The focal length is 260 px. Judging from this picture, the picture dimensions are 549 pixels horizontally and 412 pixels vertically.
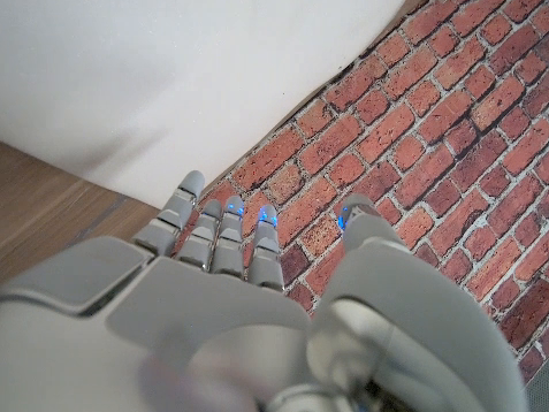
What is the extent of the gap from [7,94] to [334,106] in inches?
24.80

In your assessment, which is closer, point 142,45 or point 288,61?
point 142,45

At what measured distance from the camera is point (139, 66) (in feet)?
0.521

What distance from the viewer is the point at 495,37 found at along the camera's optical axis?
76.5cm

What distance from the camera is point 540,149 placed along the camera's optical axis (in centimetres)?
74.1

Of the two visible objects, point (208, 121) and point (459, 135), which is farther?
point (459, 135)

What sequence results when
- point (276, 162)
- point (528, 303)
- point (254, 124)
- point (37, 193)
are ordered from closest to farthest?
point (37, 193) → point (254, 124) → point (276, 162) → point (528, 303)

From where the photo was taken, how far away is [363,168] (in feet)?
2.099

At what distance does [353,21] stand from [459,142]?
0.473 m

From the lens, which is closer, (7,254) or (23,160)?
(23,160)

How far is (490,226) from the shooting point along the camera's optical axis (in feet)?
2.242

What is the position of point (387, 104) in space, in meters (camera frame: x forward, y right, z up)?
(0.678, 0.279, 0.235)

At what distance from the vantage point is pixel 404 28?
72.2 centimetres

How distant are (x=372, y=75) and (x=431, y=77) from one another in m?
0.160

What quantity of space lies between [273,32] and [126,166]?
18.2cm

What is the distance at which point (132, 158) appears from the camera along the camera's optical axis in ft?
0.737

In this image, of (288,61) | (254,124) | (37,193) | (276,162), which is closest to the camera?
(37,193)

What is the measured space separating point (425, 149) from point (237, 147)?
496 millimetres

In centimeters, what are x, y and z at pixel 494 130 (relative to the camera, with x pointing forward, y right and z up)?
(72.1, 56.5, 17.9)

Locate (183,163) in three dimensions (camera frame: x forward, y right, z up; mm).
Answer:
(319, -117, 49)

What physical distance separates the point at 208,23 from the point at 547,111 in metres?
0.975

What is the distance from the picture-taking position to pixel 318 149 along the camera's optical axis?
62.9 cm

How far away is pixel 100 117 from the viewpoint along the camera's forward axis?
0.164 metres
